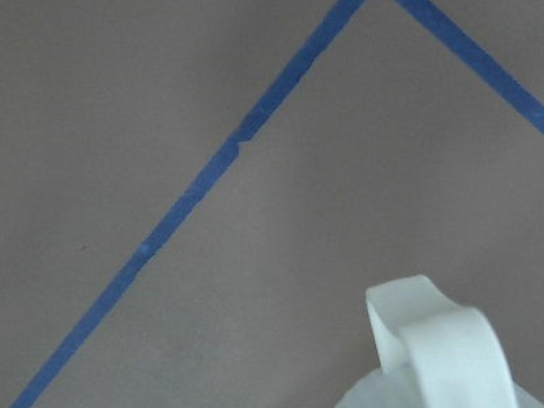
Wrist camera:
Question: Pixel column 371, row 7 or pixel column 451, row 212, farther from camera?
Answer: pixel column 451, row 212

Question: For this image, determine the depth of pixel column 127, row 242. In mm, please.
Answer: 343 mm

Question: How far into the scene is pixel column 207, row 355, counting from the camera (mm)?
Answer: 379 mm

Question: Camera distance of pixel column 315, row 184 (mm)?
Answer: 330 mm

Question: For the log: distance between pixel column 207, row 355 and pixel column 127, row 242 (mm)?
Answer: 88 mm

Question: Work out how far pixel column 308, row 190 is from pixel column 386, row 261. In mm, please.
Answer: 62 mm

